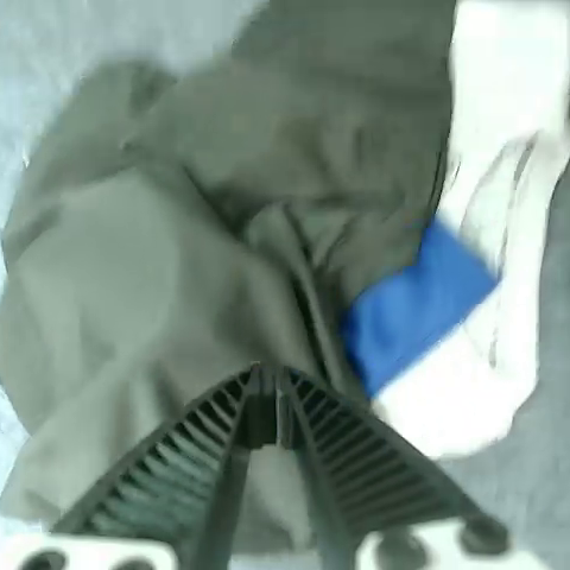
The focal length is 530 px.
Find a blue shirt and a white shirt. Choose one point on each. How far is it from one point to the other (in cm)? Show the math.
Blue shirt: pixel (416, 303), depth ≈ 25.5 cm
White shirt: pixel (510, 144), depth ≈ 25.4 cm
Gap across the image ≈ 8.7 cm
Depth gap = 25.5 − 25.4 = 0.1 cm
Straight-line distance = √(gap across the image² + depth gap²) = √(8.7² + 0.1²) = 8.7 cm
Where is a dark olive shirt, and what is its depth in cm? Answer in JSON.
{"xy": [165, 238], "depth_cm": 23.3}
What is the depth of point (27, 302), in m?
0.264
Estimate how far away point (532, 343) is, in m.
0.257
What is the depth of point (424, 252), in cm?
25.7
